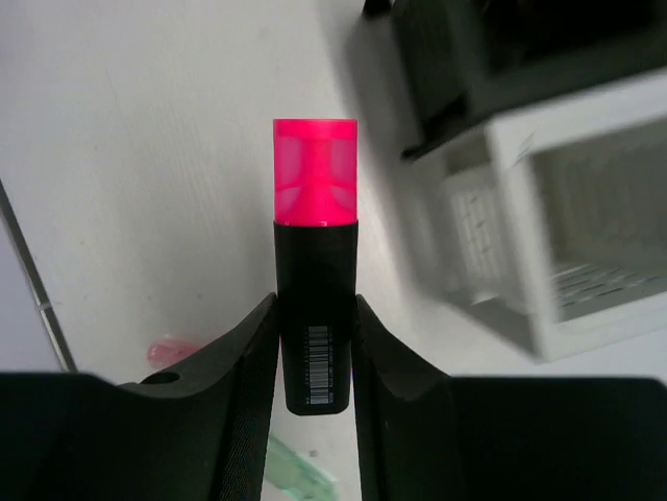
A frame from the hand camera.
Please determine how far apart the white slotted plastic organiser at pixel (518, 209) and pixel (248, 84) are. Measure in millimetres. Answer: 202
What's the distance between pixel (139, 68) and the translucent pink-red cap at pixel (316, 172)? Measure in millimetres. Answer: 224
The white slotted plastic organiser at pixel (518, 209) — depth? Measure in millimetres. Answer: 167
